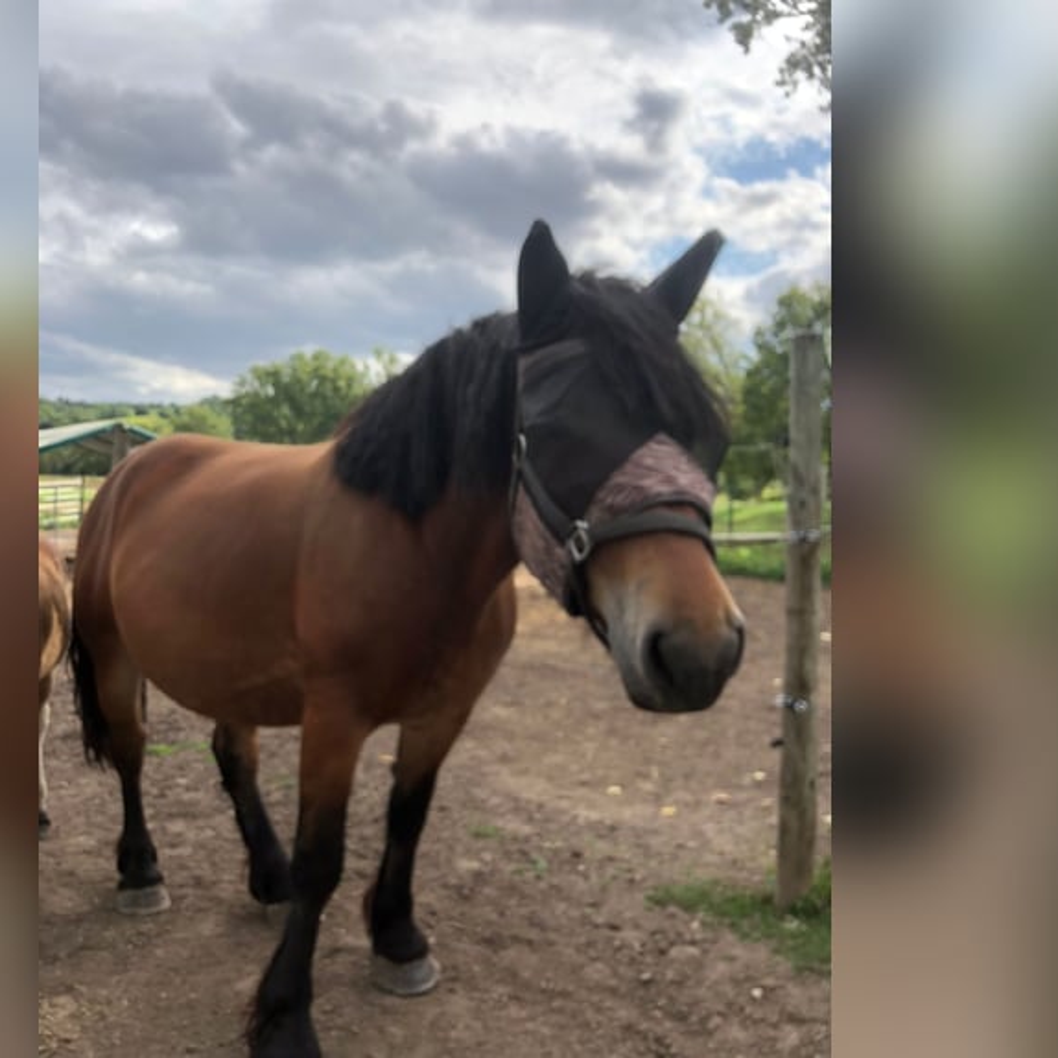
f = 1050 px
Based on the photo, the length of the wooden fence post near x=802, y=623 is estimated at 4.5ft.
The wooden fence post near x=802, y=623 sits 8.3ft from the camera.
